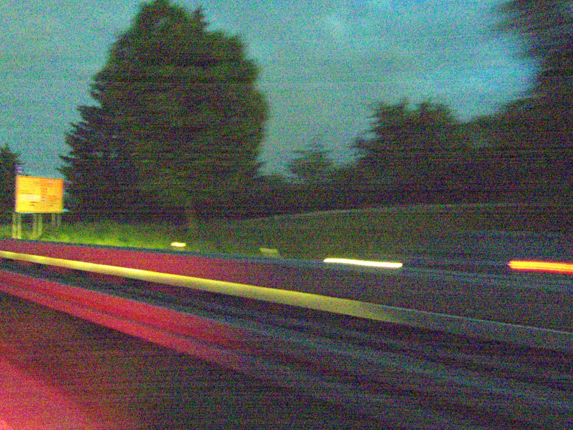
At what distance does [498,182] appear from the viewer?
20366mm

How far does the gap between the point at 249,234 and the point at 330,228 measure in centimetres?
476

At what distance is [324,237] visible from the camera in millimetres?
19023

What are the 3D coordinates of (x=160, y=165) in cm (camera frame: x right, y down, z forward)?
(-734, -279, 2239)

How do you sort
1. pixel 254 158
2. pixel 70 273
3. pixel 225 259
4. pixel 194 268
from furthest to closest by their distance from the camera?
1. pixel 254 158
2. pixel 225 259
3. pixel 194 268
4. pixel 70 273

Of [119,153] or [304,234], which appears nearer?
[304,234]

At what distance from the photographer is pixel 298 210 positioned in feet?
89.4

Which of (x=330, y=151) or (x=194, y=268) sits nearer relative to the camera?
(x=194, y=268)

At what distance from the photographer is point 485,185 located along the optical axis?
20.8 metres

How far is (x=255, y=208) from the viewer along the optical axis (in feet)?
96.6

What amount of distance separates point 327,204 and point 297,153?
4733 mm

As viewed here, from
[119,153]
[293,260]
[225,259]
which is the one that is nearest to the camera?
[293,260]

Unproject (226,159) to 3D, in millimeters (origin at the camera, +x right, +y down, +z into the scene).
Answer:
(-3438, -3067, 22485)

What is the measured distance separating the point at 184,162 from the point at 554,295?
717 inches

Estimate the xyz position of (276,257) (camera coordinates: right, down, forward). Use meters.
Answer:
(-0.51, 1.95, 18.92)

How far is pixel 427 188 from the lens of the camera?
895 inches

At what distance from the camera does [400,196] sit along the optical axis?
23.5 metres

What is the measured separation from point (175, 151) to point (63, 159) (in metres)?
27.3

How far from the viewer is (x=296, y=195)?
27438 mm

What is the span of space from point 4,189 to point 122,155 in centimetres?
3421

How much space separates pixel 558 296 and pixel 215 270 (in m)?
9.77

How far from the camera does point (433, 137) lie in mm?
38273

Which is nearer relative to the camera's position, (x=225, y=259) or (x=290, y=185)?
(x=225, y=259)
